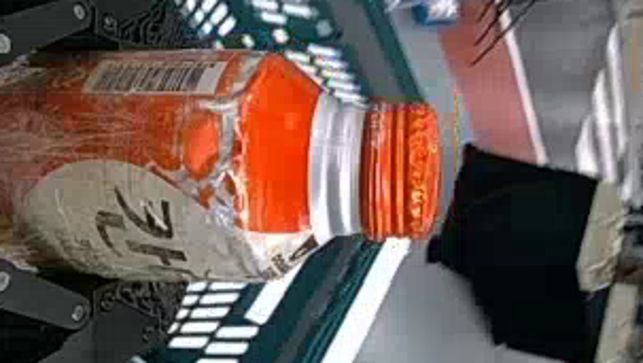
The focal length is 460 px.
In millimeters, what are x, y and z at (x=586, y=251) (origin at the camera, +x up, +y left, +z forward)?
(-385, -1452, 2406)

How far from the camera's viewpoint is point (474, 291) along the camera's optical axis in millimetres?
3263

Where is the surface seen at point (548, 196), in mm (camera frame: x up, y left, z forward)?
(-88, -1328, 2582)

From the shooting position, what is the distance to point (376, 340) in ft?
8.103

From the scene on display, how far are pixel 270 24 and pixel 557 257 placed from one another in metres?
2.551

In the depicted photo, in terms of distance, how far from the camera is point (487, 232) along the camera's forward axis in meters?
2.768

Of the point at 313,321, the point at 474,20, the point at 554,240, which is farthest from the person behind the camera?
the point at 474,20

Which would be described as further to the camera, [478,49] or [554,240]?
[478,49]

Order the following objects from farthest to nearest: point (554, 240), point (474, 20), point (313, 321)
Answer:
point (474, 20)
point (554, 240)
point (313, 321)

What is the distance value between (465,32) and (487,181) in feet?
3.157

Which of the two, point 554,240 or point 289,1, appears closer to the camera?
point 289,1

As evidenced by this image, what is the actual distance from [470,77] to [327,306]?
9.978ft

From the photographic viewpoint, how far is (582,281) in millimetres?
2442

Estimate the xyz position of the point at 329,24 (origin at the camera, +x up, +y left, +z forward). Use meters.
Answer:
(0.130, -0.008, 0.377)

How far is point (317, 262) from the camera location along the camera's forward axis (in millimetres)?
373

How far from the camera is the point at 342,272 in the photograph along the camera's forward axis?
0.363 metres

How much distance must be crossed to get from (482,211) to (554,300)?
69.4 centimetres

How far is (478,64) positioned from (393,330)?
188.4cm

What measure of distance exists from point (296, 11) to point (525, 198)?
8.536 ft

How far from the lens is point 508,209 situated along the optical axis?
270.3 centimetres

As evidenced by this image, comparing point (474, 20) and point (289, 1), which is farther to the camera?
point (474, 20)

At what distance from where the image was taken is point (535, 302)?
286.0 centimetres

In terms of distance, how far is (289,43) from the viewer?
1.389 feet
